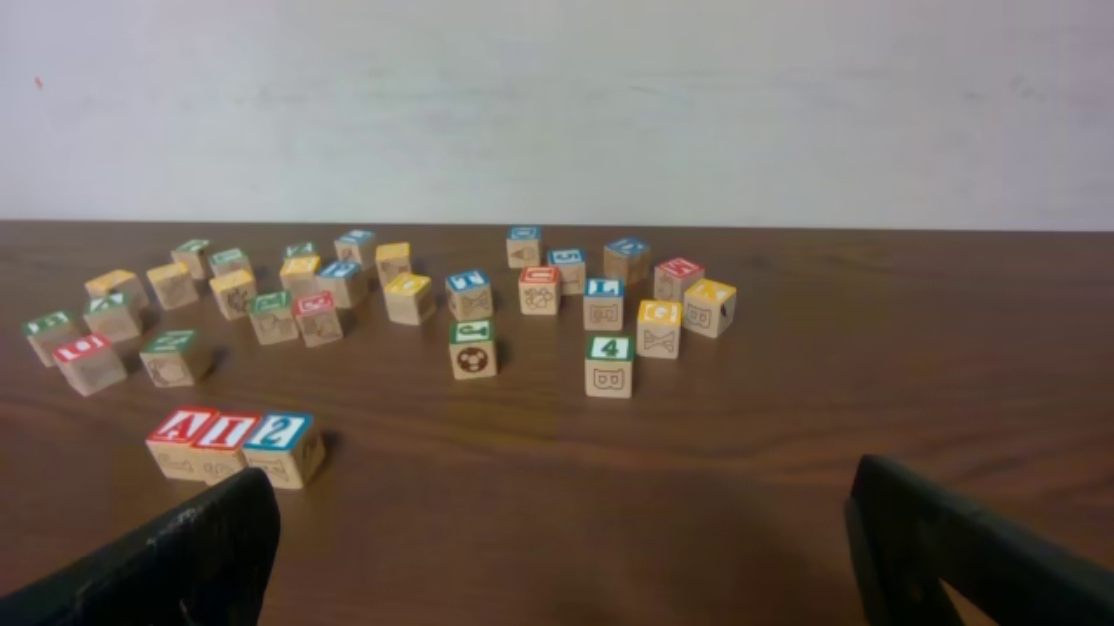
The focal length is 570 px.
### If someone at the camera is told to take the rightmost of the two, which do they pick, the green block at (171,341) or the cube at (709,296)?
The cube.

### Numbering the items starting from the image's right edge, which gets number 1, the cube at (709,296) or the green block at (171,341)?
The cube.

